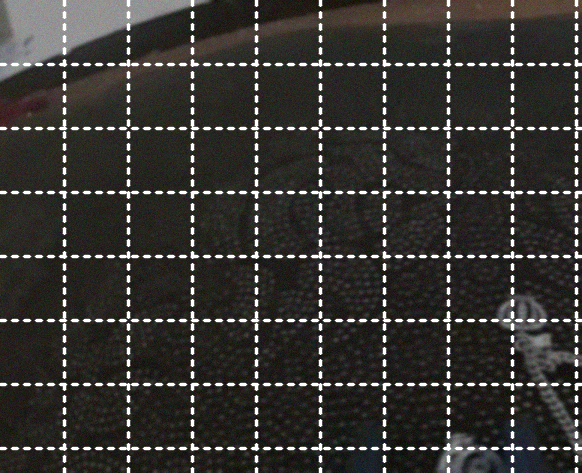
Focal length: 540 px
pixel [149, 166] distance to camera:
23.2 cm.
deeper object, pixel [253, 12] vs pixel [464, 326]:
Pixel [253, 12].
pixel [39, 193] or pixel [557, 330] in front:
Pixel [557, 330].
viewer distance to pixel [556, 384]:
12.0 cm.
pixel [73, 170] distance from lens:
25.2 cm.
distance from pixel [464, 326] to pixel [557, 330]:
2.6 cm.
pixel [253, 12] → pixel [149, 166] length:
128.9 cm.
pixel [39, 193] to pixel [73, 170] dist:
2.1 cm.
